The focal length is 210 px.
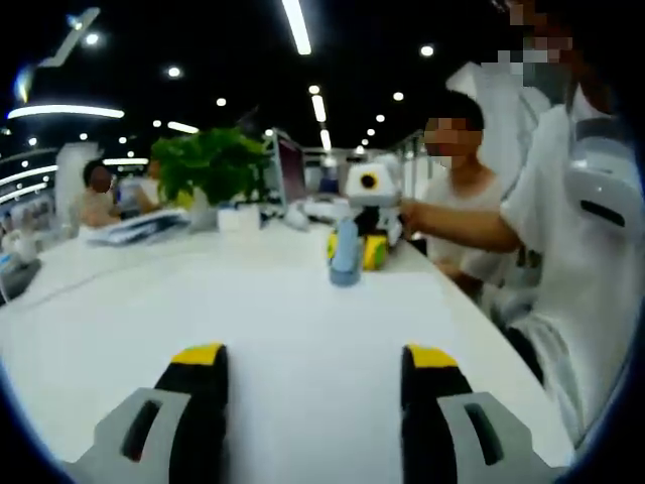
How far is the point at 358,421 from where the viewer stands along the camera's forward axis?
0.075 metres

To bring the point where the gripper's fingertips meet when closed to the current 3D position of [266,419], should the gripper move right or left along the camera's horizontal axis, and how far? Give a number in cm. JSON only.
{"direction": "left", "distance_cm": 2.3}

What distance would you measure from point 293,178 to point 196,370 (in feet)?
2.193

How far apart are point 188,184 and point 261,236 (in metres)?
0.228

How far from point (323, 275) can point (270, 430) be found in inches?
7.14

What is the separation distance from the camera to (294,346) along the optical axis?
13.0 centimetres

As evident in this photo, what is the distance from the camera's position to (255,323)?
0.495 feet

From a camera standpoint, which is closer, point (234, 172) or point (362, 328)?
point (362, 328)

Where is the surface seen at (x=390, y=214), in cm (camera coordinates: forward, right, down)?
(30.2, 10.1, -5.3)

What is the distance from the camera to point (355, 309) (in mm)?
176

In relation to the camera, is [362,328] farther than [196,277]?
No

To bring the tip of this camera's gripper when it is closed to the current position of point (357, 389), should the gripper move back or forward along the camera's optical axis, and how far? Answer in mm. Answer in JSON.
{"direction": "back", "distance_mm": 29}

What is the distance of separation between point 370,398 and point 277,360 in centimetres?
5.9

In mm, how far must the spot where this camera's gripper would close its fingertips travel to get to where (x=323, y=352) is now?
14

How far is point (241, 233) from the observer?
1.444ft

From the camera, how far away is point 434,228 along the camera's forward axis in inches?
14.77

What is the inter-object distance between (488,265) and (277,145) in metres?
0.656

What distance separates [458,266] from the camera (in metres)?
0.530

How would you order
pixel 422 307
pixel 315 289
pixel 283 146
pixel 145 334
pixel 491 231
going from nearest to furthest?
pixel 145 334 < pixel 422 307 < pixel 315 289 < pixel 491 231 < pixel 283 146

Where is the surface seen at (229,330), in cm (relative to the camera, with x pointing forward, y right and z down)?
(13.9, -6.7, 5.8)

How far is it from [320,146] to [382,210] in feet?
20.783

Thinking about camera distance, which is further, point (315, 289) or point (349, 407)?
point (315, 289)

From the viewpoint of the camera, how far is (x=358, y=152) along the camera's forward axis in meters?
5.919

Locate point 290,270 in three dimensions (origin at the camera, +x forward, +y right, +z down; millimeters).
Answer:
(252, -37, 24)

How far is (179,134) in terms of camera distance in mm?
4071

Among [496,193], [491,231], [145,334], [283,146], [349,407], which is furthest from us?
[283,146]

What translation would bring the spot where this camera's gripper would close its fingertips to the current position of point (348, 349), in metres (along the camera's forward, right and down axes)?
(0.004, 0.020, 0.013)
